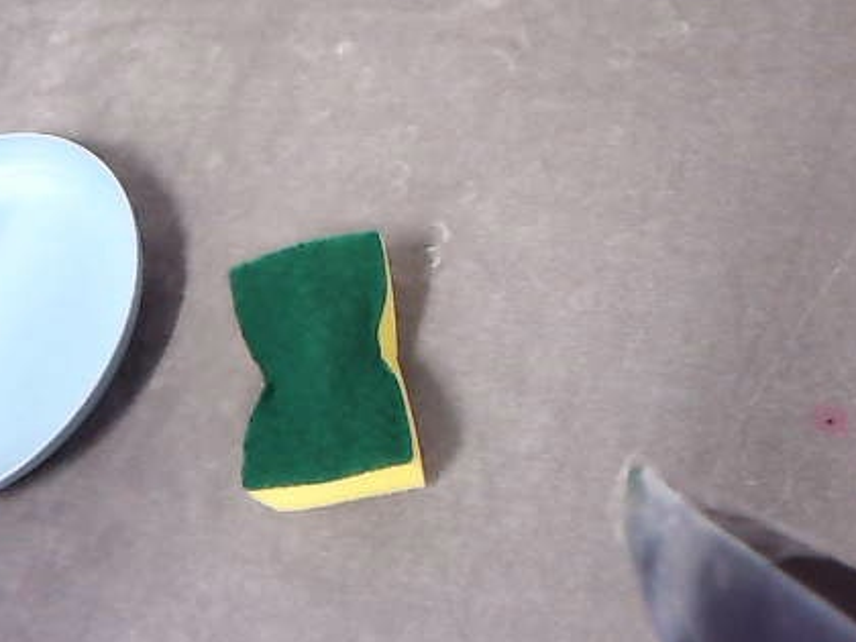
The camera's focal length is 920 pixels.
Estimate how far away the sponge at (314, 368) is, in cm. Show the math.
Real size ≈ 10.3 cm
Opposite edges: (294, 247), (337, 502)
Apparent size = √((337 − 294)² + (502 − 247)²) = 259 px
Depth = focal length × real size ÷ apparent size = 920 × 10.3 ÷ 259 = 36.6 cm
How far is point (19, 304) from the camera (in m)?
0.456
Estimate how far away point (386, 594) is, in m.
0.338
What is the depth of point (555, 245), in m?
0.371
